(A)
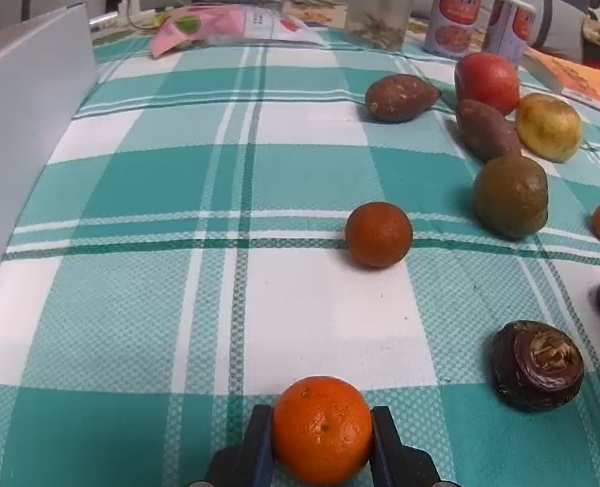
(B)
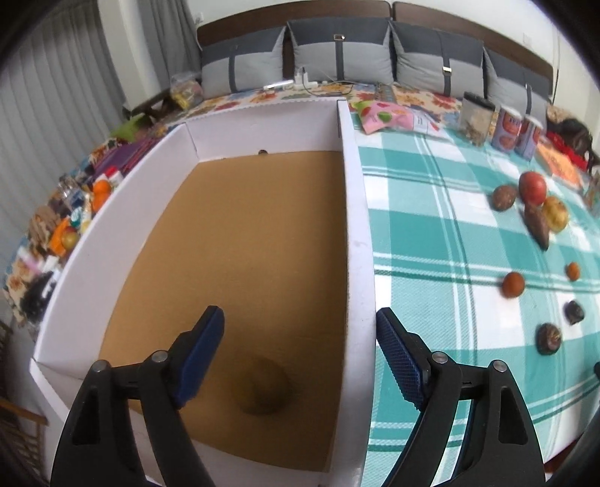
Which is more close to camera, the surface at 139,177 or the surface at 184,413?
The closer one is the surface at 184,413.

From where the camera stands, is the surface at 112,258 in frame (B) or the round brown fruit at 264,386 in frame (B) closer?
The round brown fruit at 264,386 in frame (B) sits closer.

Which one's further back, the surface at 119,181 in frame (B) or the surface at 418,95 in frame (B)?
The surface at 418,95 in frame (B) is farther.

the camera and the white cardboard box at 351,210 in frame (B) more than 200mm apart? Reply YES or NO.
NO

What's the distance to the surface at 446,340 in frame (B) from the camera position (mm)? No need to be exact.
Roughly 178mm from the viewpoint.

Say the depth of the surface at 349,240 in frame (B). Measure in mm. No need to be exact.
Roughly 137mm.

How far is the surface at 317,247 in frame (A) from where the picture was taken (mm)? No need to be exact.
Around 194mm.

